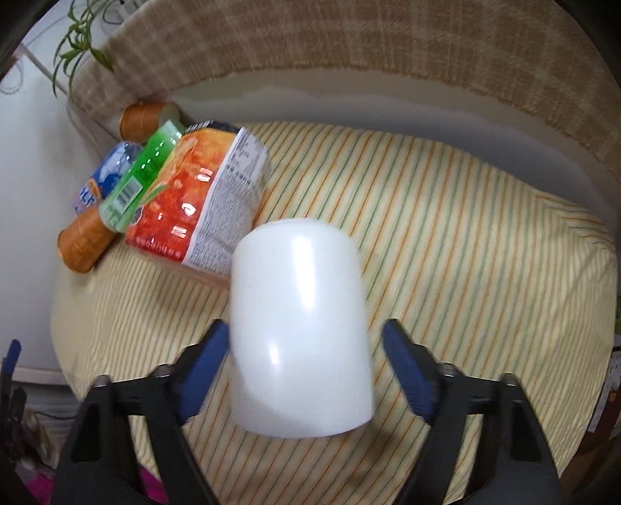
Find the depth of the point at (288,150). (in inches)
8.1

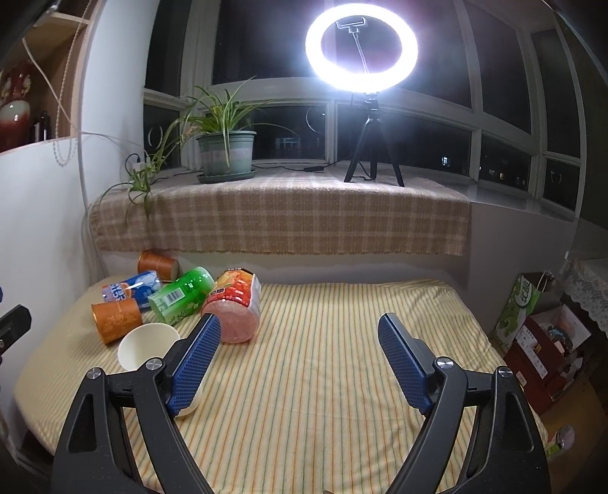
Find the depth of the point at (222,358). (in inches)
11.5

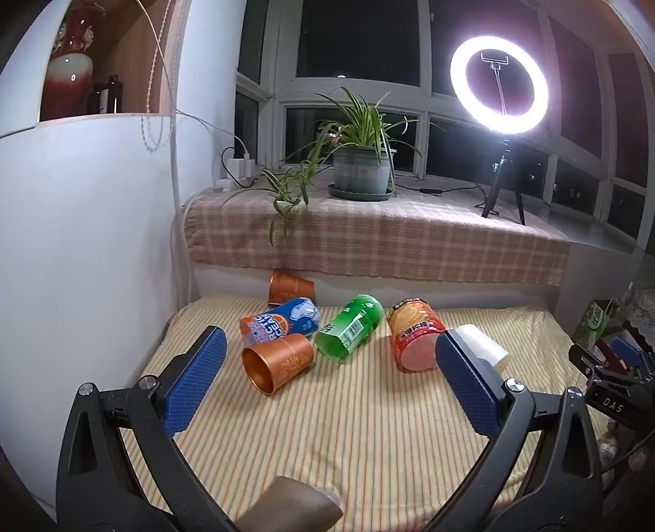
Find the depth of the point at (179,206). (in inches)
18.3

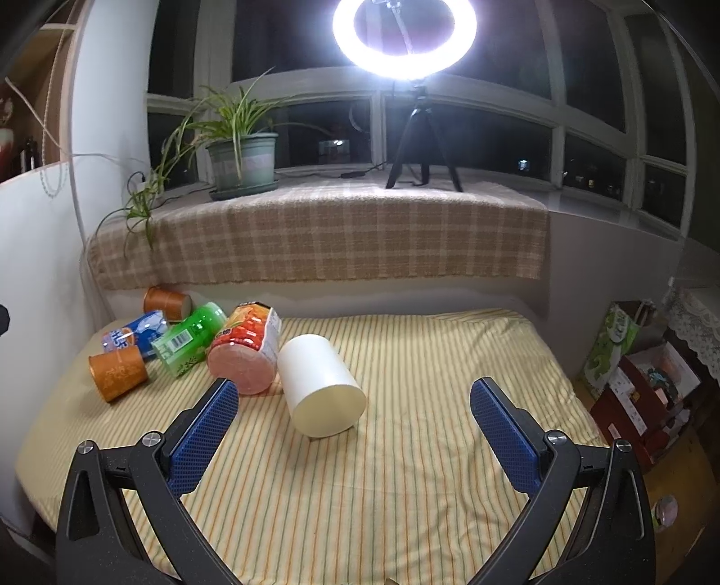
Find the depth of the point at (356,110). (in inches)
36.6

